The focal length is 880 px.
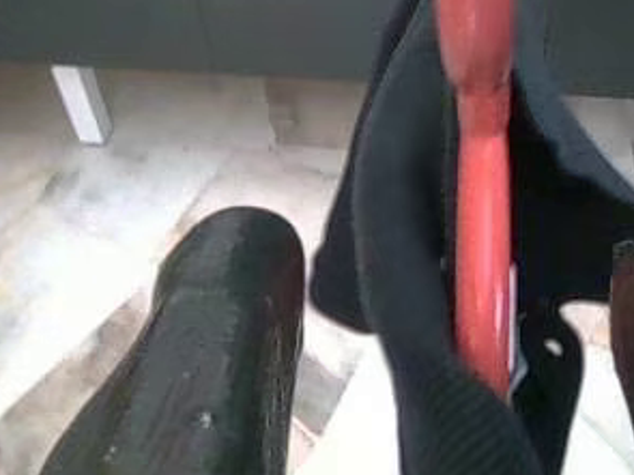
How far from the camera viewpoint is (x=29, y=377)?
3.334ft

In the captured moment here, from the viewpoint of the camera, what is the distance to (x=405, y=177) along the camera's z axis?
12.1cm

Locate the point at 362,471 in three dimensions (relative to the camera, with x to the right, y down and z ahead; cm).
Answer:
(4.8, 23.9, 91.3)

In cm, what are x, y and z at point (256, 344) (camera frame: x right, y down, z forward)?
(-0.5, 0.9, 7.4)

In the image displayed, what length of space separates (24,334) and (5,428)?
0.12 metres

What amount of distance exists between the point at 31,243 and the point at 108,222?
100 millimetres

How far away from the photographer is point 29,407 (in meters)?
0.99

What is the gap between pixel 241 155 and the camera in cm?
121.5

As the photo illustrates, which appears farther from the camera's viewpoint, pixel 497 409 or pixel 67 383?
pixel 67 383

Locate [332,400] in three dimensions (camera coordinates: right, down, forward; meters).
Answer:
(0.018, 0.176, 0.961)

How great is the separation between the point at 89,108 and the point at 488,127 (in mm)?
1216

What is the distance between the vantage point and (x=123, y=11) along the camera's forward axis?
96.4cm

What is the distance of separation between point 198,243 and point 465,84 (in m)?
0.03

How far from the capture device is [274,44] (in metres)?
0.95

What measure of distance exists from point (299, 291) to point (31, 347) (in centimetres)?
100.9

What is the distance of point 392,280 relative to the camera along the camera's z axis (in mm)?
110

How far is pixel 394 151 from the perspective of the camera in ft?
0.41

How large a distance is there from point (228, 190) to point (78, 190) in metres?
0.21

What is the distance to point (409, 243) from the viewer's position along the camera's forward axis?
0.374 ft
